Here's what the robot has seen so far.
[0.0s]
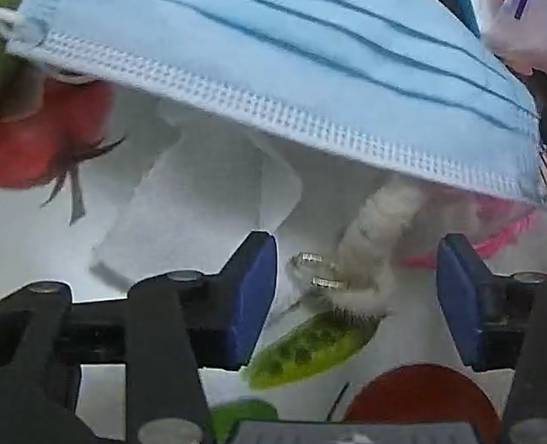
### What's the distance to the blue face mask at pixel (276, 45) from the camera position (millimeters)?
189 millimeters

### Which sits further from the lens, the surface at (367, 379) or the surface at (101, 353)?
the surface at (367, 379)

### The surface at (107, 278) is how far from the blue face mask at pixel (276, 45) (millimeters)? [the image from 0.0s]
91 millimeters

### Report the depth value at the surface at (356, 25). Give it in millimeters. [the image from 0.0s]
197 millimeters

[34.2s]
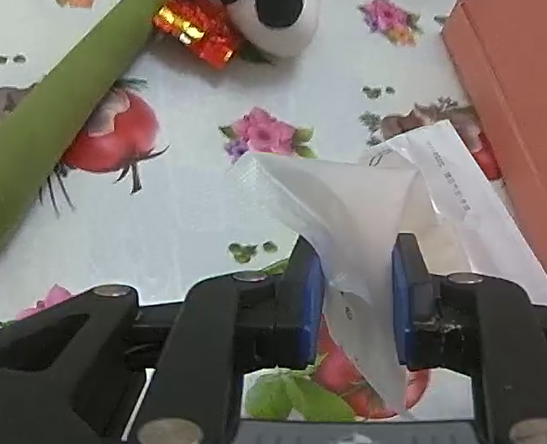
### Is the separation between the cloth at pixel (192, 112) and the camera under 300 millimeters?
no

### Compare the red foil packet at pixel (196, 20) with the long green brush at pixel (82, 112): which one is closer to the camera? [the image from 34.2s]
the long green brush

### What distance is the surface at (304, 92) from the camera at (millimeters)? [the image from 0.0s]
188 millimeters

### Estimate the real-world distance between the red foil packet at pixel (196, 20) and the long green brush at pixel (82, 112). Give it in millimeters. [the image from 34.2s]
101 millimeters

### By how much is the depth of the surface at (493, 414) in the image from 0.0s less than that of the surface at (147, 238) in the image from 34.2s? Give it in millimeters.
88 millimeters

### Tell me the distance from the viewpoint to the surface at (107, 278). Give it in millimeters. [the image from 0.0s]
198 millimeters

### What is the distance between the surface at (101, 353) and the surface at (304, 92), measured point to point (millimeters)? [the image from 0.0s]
114 millimeters

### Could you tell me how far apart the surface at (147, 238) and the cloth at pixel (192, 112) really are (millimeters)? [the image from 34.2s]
94 millimeters

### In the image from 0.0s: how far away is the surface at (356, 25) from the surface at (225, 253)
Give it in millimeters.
85 millimeters

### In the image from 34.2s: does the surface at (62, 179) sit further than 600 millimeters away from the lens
no

